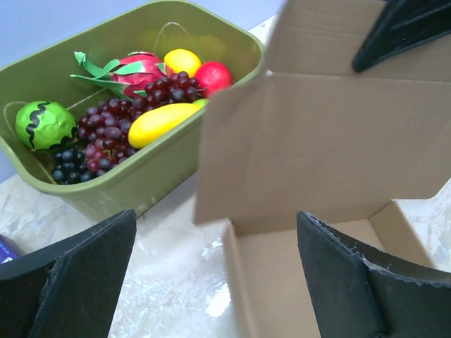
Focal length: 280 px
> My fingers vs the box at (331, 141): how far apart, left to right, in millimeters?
right by 112mm
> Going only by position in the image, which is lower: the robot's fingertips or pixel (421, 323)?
pixel (421, 323)
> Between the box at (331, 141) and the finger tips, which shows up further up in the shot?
the box at (331, 141)
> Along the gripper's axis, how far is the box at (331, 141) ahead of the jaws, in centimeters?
roughly 12.7cm
